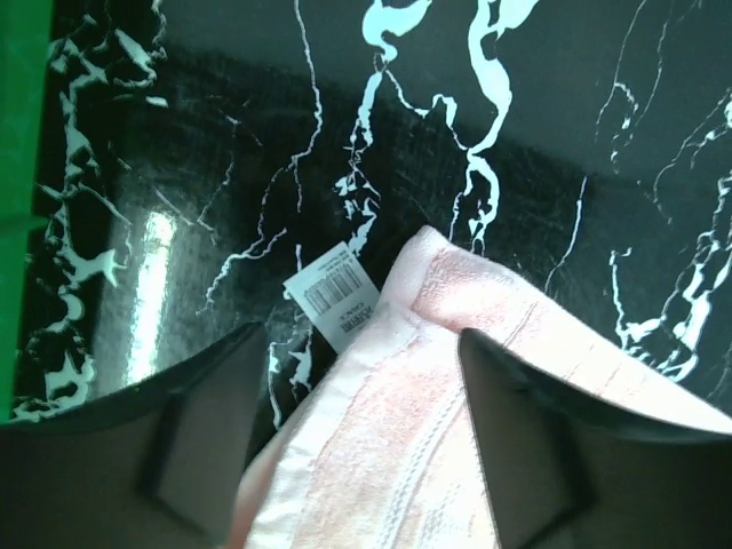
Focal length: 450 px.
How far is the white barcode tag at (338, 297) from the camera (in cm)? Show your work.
Actual span ≈ 3.0 cm
Endpoints: (310, 319), (367, 276)
Span in pixels = √((367 - 310)² + (319 - 276)²) = 71 px
Depth = focal length · actual span / span in pixels = 450 · 3.0 / 71 = 19.0 cm
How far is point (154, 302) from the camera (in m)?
0.172
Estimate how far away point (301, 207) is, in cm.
17.2
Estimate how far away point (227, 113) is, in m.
0.158
